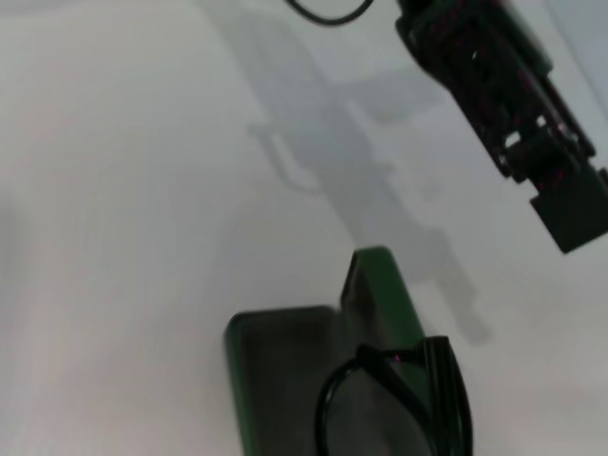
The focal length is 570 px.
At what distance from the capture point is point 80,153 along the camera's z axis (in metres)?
0.35

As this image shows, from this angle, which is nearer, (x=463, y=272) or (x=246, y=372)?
(x=246, y=372)

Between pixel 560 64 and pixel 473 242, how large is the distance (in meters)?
0.21

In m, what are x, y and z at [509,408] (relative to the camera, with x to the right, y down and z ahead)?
(0.119, 0.107, 0.346)

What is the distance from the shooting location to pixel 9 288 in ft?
0.96

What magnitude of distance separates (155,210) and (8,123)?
9.9 cm

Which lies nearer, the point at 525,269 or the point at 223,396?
the point at 223,396

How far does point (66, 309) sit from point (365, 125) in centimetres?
25.2

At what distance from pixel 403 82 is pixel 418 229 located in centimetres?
14.4

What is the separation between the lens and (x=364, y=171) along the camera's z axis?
41.7 cm

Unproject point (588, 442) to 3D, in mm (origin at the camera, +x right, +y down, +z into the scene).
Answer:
(170, 130, 354)

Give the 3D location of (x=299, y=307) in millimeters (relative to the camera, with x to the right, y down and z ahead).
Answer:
(-6, 45, 335)

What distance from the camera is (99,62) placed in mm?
390

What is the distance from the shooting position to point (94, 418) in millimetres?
272

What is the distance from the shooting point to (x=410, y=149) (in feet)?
1.44

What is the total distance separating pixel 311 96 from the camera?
1.447 feet

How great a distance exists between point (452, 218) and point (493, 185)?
0.05 meters

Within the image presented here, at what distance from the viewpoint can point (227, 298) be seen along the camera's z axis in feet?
1.07

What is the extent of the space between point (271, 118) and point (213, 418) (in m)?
0.22

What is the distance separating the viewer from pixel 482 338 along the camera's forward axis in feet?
1.21

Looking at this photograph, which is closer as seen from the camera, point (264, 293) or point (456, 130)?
point (264, 293)
